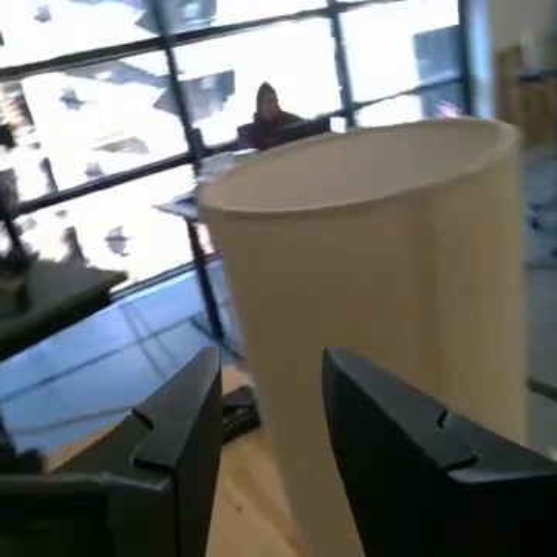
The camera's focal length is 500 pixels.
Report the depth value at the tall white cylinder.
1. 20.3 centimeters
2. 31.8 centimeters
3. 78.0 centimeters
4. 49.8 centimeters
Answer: 1. 20.3 centimeters
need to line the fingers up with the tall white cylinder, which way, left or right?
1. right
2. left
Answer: 1. right
